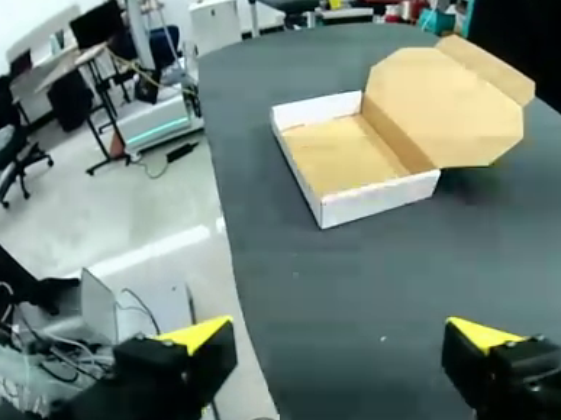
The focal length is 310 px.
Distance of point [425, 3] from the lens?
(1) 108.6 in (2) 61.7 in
1
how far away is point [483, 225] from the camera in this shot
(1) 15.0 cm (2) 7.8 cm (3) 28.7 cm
3
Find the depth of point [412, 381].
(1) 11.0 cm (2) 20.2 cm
2
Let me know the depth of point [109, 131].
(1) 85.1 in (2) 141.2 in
1
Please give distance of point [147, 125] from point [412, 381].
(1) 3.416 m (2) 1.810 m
2
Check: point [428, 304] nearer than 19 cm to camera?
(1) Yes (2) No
2
